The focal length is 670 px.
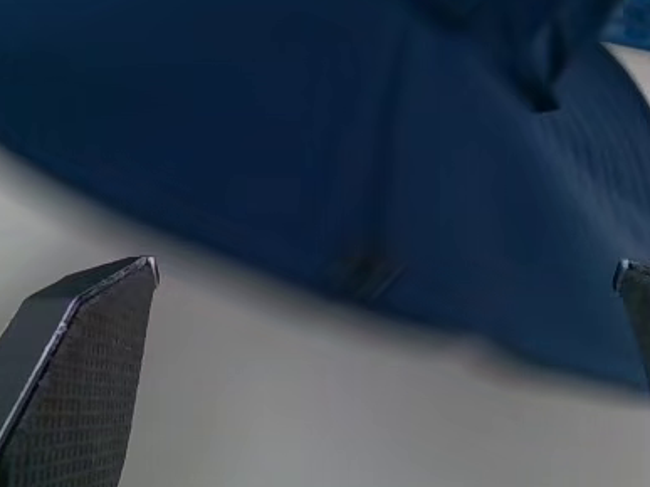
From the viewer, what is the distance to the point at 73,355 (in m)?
0.07

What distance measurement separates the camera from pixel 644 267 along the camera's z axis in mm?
102

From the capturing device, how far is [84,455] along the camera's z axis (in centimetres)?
7.4

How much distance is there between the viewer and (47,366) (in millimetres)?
67

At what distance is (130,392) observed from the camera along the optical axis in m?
0.09

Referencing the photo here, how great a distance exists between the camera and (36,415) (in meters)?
0.06

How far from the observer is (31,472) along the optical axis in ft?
0.20

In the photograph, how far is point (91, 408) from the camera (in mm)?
77

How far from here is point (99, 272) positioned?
8.9 centimetres
